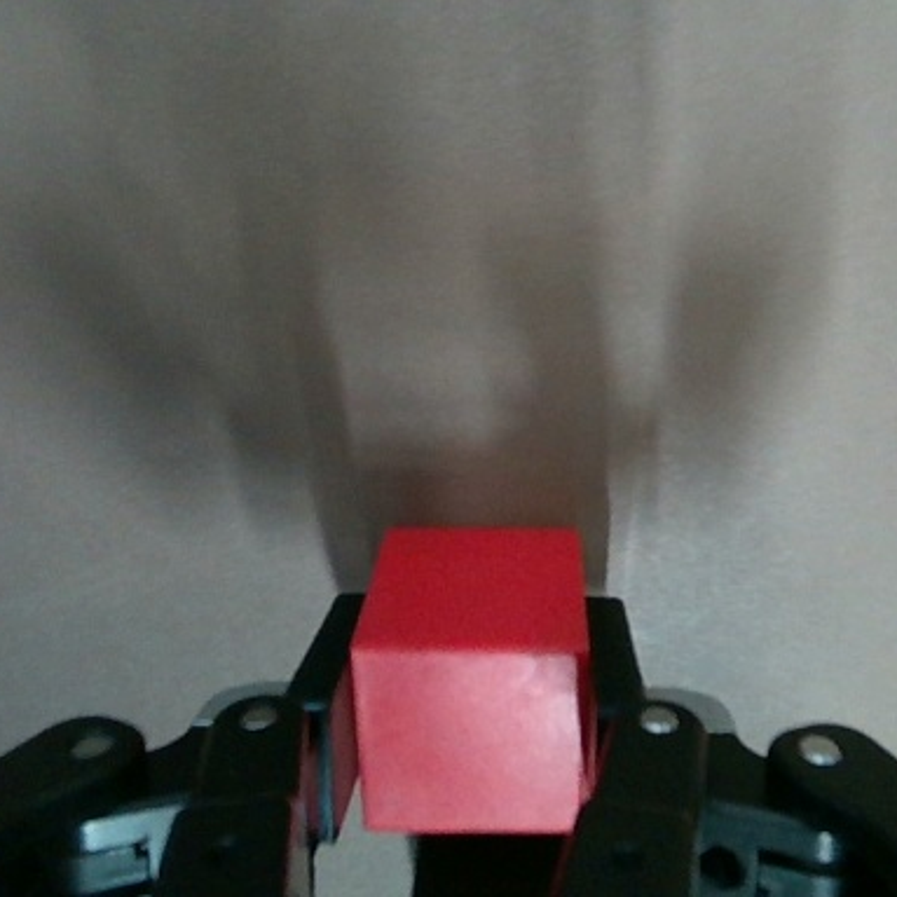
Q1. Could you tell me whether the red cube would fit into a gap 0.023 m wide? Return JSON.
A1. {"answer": false}

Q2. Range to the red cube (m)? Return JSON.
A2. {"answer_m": 0.134}

